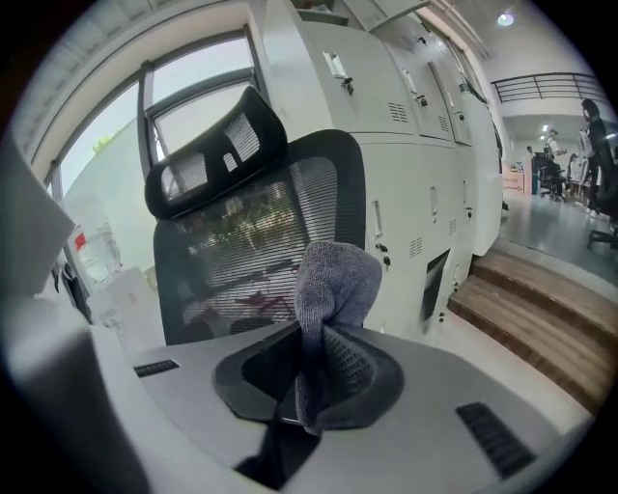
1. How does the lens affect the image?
Fisheye distortion with dark corners.
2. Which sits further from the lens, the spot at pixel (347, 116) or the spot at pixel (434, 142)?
the spot at pixel (434, 142)
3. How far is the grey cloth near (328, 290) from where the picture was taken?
About 98 mm.
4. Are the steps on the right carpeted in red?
No, the steps on the right have a brown wood look.
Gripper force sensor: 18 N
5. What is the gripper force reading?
18 N
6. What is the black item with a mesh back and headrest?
It is an office chair.
